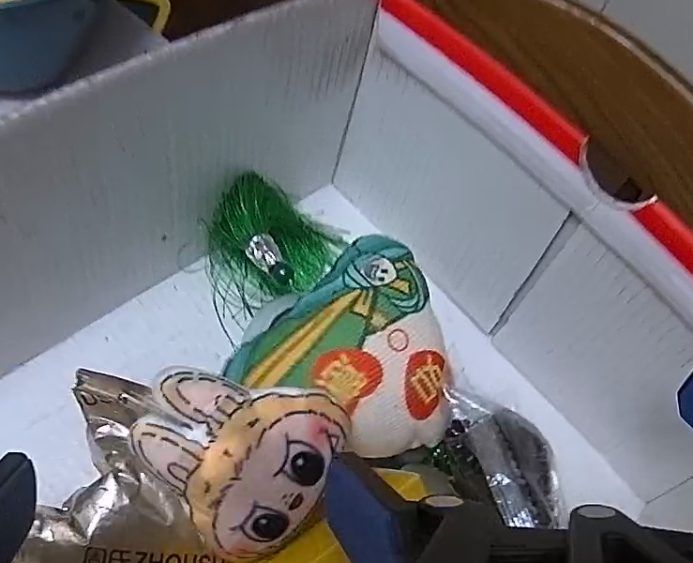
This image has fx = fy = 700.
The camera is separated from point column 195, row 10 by 162.8 cm.
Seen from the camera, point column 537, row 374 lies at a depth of 28.3 cm.
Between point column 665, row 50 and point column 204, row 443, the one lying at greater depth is point column 665, row 50.
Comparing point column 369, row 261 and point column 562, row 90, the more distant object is point column 562, row 90.
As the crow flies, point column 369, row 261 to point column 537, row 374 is 10.1 cm.
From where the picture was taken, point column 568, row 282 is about 24.8 cm away.
